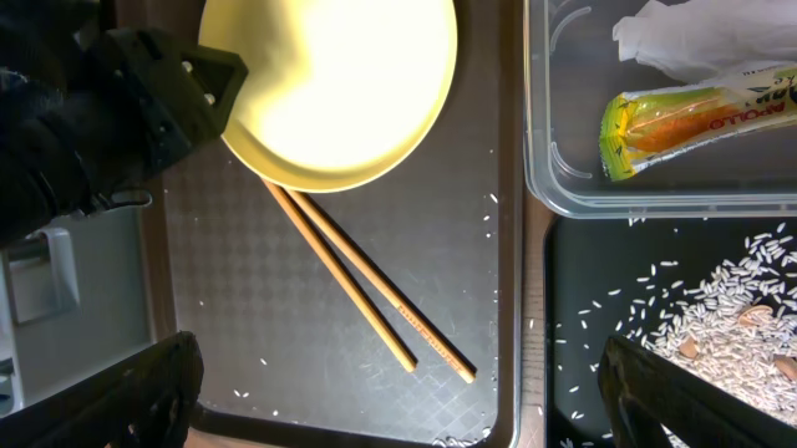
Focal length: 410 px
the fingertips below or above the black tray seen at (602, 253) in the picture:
below
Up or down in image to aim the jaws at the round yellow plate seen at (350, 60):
up
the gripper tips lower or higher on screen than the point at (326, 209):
lower
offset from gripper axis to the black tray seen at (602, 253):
13 cm right, then 5 cm down
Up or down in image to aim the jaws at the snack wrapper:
up
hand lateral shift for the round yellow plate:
3 cm left
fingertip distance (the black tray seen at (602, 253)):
21 cm
